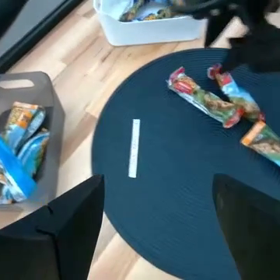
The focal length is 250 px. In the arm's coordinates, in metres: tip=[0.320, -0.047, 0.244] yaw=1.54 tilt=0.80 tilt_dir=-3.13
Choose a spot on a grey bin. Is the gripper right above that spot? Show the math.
Grey bin: pixel (3, 140)
Spot straight below the gripper: (154, 240)
Error right in the picture ~ -0.215 m
Error up in the picture ~ 0.133 m
Picture right, in the arm's axes = (cos(yaw), sin(yaw)) = (cos(1.54), sin(1.54)) = (0.031, 1.000)
Picture up, in the arm's axes = (-sin(yaw), cos(yaw)) = (-1.000, 0.031)
Move = error right * picture right + error up * picture up = -0.215 * (0.031, 1.000) + 0.133 * (-1.000, 0.031) = (-0.140, -0.211) m
Target = tip + move = (0.320, -0.047) + (-0.140, -0.211) = (0.180, -0.258) m
Distance to move = sqrt((-0.140)**2 + (-0.211)**2) = 0.253 m
Lined up (within 0.02 m)? 0.253 >= 0.02, so no
